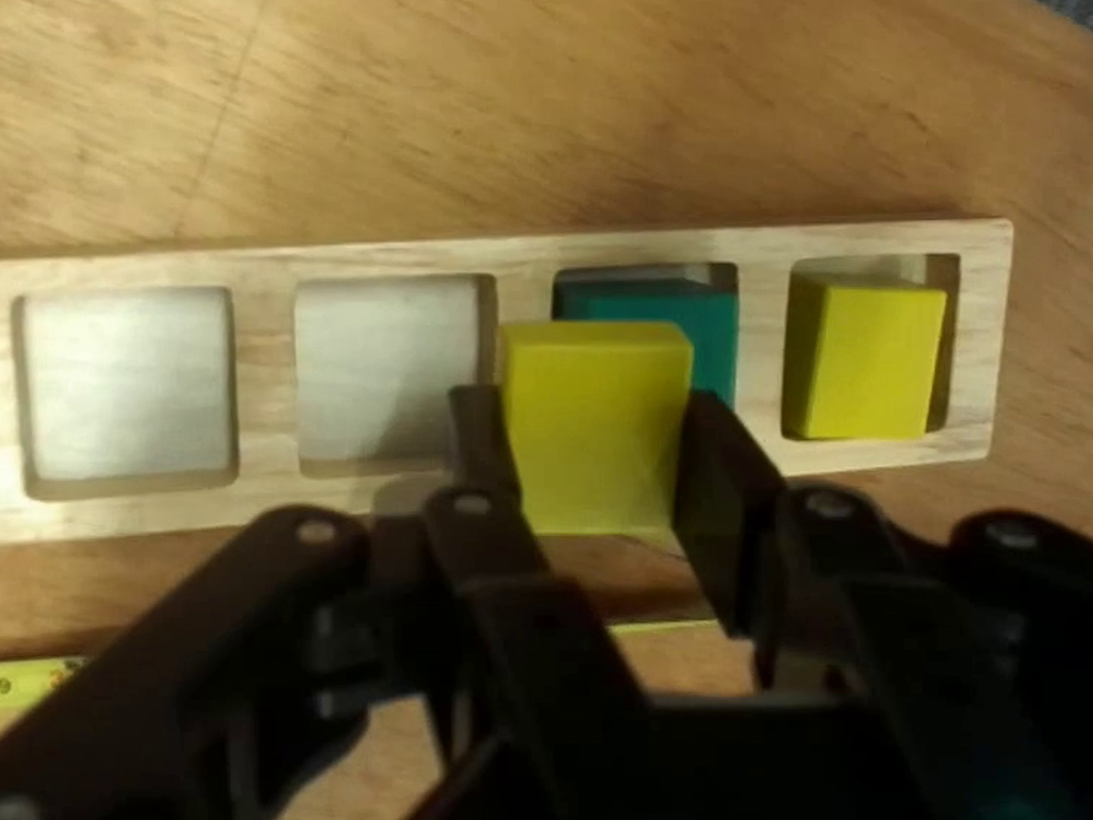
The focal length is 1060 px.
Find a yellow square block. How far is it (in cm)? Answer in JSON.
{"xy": [860, 323], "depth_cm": 21.3}
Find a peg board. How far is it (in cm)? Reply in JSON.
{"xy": [22, 507], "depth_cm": 19.6}
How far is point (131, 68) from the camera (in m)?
0.20
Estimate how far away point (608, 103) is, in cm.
21.3
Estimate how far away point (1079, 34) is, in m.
0.23
